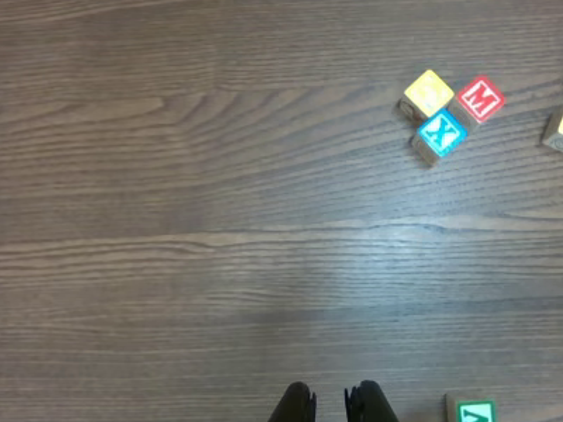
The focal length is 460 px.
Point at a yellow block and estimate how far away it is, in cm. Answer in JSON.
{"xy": [428, 93], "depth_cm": 36.7}
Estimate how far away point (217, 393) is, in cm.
37.8
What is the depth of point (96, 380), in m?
0.38
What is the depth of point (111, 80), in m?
0.40
